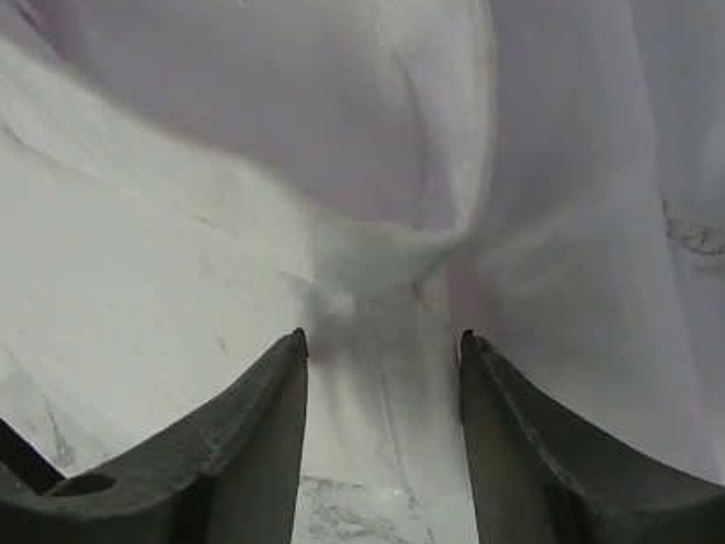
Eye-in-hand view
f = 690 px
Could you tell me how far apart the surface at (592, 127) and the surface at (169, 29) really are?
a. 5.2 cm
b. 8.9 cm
b.
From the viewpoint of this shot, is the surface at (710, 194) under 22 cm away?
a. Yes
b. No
a.
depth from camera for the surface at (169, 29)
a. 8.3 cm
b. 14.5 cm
b.
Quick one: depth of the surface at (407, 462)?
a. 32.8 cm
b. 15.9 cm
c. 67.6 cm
b.
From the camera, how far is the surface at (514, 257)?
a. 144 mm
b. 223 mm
a.
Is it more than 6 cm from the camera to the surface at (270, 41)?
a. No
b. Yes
b.
